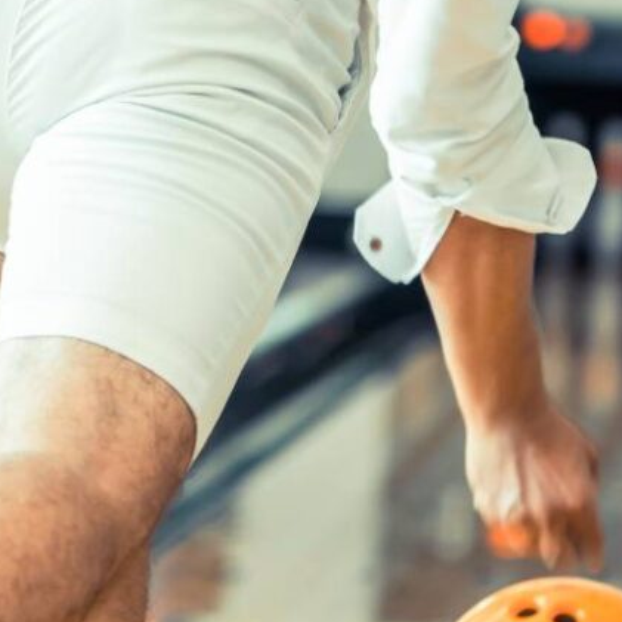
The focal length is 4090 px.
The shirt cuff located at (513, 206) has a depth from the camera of 3069 mm.
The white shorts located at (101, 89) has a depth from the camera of 2637 mm.
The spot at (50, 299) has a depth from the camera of 2549 mm.
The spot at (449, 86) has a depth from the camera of 2998 mm.
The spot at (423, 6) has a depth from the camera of 2970 mm.
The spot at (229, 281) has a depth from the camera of 2590 mm.
